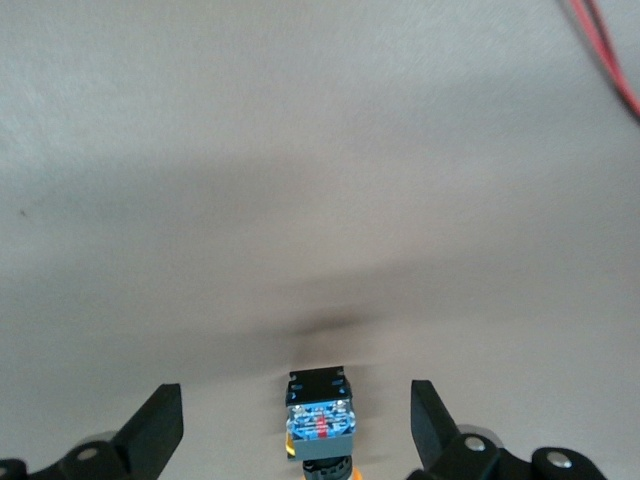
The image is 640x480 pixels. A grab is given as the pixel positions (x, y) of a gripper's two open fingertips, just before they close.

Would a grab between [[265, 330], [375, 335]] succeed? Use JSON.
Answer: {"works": false, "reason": "misses"}

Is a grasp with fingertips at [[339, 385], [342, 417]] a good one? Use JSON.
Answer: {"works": false, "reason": "too_narrow"}

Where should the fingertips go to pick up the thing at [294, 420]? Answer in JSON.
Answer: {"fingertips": [[266, 409], [368, 402]]}

